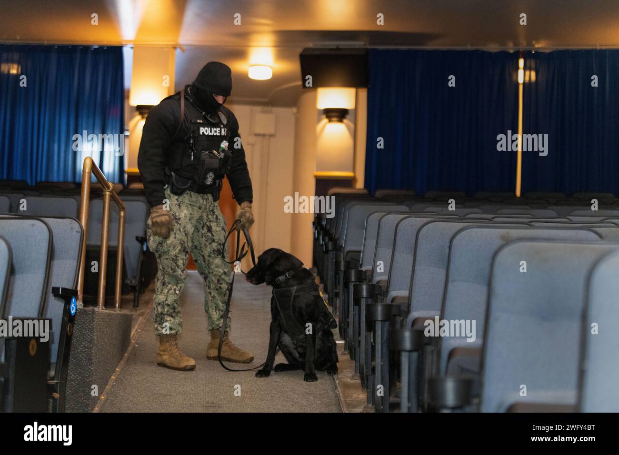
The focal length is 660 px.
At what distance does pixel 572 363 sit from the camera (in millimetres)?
1383

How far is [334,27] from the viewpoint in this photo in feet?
25.5

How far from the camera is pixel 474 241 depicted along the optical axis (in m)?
1.80

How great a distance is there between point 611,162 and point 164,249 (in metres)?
7.14

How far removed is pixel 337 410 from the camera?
2.65 m

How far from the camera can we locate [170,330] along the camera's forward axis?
329 cm

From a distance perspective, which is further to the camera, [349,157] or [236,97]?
[236,97]

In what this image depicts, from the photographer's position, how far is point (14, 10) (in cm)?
743

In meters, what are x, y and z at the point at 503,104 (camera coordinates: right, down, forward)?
(2.56, -1.63, 8.79)

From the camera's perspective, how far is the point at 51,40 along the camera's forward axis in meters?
8.82

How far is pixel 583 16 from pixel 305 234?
184 inches

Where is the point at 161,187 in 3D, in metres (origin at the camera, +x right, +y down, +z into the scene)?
(-0.71, -0.19, 3.20)

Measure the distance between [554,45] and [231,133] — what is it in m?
6.39

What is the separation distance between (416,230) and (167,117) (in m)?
1.37

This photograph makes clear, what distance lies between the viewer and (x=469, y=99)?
8797mm

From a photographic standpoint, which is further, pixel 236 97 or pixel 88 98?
pixel 236 97

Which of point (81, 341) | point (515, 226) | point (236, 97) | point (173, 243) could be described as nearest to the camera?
point (515, 226)

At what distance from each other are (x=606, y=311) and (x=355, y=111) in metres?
7.96

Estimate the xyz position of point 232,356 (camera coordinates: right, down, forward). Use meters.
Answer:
(-0.40, 0.66, 3.40)

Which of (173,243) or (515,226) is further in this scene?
(173,243)

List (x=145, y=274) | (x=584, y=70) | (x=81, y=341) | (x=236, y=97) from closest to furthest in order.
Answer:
(x=81, y=341), (x=145, y=274), (x=584, y=70), (x=236, y=97)

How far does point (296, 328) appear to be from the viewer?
124 inches

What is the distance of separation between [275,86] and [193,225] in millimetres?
7405
